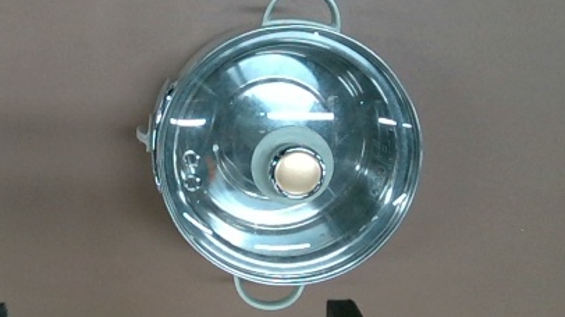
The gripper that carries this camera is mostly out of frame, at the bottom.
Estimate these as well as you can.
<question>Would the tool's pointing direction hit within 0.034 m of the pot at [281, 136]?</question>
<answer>Nope</answer>
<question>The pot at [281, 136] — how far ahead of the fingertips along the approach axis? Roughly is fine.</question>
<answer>Roughly 0.29 m</answer>
